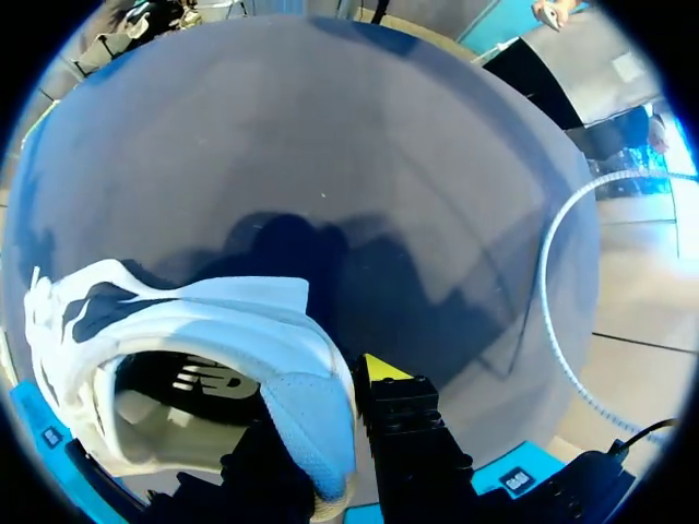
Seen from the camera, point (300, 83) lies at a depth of 0.162 m.
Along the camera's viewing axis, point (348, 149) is 0.172 m out.
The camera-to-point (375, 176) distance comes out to 0.176 m.
